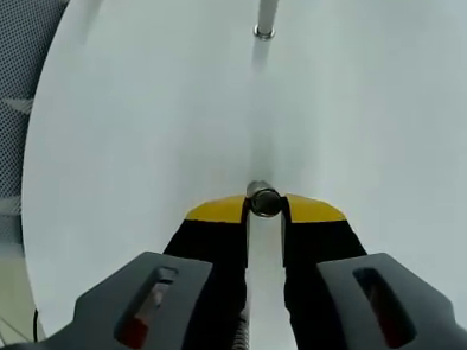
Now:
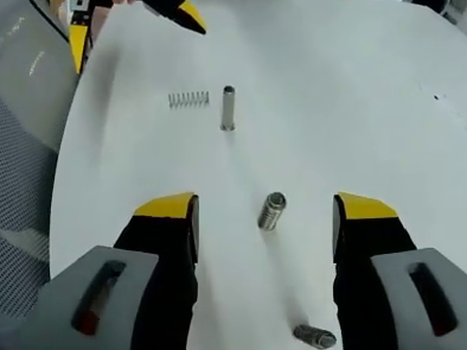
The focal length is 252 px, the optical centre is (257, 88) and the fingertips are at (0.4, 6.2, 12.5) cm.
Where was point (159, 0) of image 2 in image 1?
out of view
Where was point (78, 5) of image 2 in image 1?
out of view
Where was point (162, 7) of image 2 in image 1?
out of view
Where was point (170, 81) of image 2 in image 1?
out of view
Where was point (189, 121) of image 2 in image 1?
[216, 9]
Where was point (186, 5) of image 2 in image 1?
out of view
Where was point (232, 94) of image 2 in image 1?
out of view
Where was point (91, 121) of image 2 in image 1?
out of view
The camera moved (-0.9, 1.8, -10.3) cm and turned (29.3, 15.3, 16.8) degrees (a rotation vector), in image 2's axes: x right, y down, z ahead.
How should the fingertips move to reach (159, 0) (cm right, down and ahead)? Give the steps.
Match in image 1: out of view, so can't triangulate
Estimated depth ≈ 28.8 cm
Right of the camera ≈ -12.4 cm
Down from the camera ≈ -11.1 cm
From the fingertips = (right, down, depth) − fingertips = (-12.4, -11.1, 28.8) − (0.4, 6.2, 12.5) = (-12.8, -17.3, 16.3) cm
If I closed now, would that point be between the fingertips? no
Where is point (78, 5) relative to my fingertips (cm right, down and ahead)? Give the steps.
Match in image 1: out of view, so can't triangulate
Estimated depth ≈ 21.6 cm
Right of the camera ≈ -19.8 cm
Down from the camera ≈ -9.2 cm
From the fingertips = (right, down, depth) − fingertips = (-19.8, -9.2, 21.6) − (0.4, 6.2, 12.5) = (-20.2, -15.4, 9.1) cm
If I closed now, would that point be between the fingertips? no
